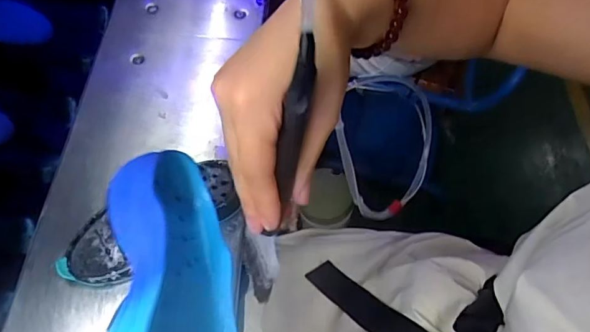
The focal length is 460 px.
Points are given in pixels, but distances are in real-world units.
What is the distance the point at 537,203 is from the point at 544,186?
0.204ft

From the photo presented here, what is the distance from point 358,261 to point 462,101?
0.584 meters

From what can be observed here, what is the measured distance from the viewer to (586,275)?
202mm

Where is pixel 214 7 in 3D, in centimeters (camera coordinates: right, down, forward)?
(-12.6, -24.8, 71.1)

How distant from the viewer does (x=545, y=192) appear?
1586 mm

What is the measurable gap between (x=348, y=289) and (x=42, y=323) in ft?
1.045

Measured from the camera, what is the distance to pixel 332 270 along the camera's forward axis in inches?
19.42

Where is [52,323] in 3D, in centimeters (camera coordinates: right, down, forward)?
(-25.3, 16.4, 47.7)

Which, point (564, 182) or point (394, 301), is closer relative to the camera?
point (394, 301)

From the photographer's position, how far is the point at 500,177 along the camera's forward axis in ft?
5.218

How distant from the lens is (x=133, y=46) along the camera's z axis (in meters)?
0.655

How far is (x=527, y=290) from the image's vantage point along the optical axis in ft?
0.814

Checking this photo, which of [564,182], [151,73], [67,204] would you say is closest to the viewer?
[67,204]

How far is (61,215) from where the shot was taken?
0.530 meters

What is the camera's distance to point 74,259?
48.4 centimetres

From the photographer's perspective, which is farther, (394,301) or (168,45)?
(168,45)

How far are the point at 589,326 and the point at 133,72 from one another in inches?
23.43

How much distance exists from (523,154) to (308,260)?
130.2 centimetres

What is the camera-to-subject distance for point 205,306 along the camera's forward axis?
0.941ft

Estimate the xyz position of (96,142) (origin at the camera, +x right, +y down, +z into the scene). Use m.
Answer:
(-0.247, -0.029, 0.565)

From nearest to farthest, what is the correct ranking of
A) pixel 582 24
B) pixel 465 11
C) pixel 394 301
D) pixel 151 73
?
pixel 582 24, pixel 465 11, pixel 394 301, pixel 151 73

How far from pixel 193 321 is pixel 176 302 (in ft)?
0.057
